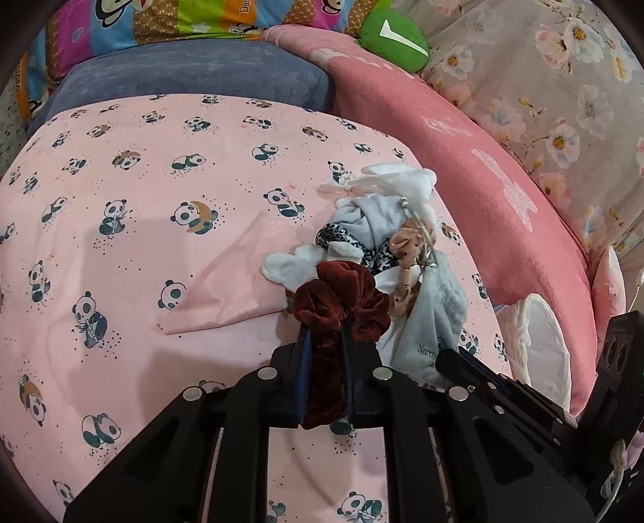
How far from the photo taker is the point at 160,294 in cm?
12.9

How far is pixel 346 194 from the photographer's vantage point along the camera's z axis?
0.794 ft

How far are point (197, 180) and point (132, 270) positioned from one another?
95mm

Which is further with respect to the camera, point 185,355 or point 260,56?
point 260,56

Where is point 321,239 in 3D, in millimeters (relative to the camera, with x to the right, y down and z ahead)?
(-4, -16, 172)

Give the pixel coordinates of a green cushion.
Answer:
(395,36)

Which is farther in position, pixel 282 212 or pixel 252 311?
pixel 282 212

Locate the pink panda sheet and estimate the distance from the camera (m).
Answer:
(141, 200), 0.152 m

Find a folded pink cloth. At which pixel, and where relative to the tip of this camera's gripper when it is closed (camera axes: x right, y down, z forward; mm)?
(233, 281), offset (-61, -23, 23)

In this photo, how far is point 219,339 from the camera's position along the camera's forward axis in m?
0.132

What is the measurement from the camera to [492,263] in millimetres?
399

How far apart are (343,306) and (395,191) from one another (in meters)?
0.114

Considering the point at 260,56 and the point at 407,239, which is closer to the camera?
the point at 407,239

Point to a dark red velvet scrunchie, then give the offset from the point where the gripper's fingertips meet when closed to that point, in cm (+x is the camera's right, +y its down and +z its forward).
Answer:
(342, 293), offset (0.8, -2.0, -0.5)

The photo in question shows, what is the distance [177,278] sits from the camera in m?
0.139

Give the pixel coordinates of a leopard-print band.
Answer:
(342, 237)

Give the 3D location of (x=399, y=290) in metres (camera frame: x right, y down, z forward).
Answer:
(0.048, 0.018, 0.160)

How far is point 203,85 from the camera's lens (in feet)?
1.107

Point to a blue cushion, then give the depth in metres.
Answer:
(193,76), 0.317 metres

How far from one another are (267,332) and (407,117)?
48.7 centimetres

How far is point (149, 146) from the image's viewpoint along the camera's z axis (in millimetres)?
181

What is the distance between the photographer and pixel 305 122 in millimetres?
295

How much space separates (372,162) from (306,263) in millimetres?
198
